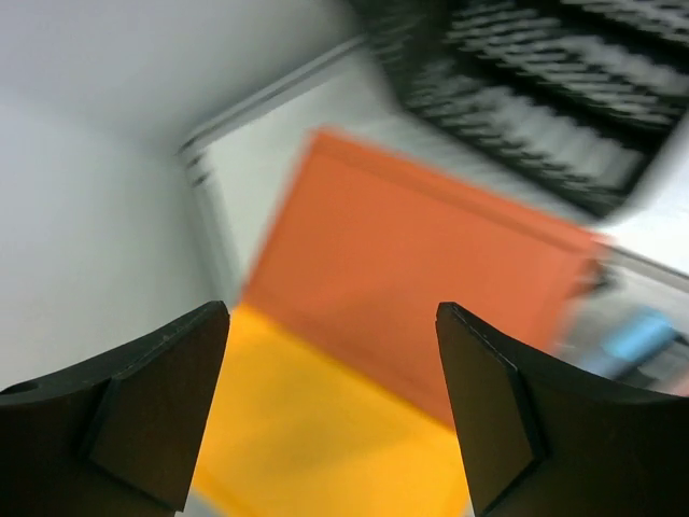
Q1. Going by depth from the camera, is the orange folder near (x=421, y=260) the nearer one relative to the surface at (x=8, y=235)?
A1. yes

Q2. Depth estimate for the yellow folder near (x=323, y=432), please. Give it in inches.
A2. 12.7 inches

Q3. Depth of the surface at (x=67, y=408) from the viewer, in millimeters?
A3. 65 millimeters

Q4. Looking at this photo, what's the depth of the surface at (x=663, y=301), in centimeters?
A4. 37.9 centimeters

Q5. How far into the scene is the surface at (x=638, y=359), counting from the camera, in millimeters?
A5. 303 millimeters

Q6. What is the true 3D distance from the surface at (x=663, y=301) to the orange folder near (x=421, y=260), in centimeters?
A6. 24.9 centimeters

